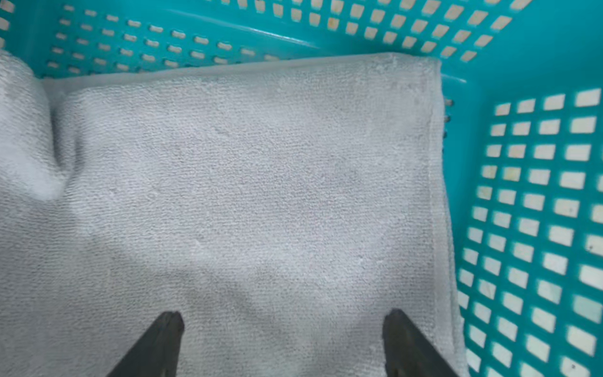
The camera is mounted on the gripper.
The range from the camera to the plain light grey towel seen at [233, 194] is 17 cm.
From where the picture was taken, the spot at [395, 98] is about 17 cm away.
The real-world distance between the plain light grey towel seen at [233, 194] and the spot at [7, 48] is approximately 16 cm.
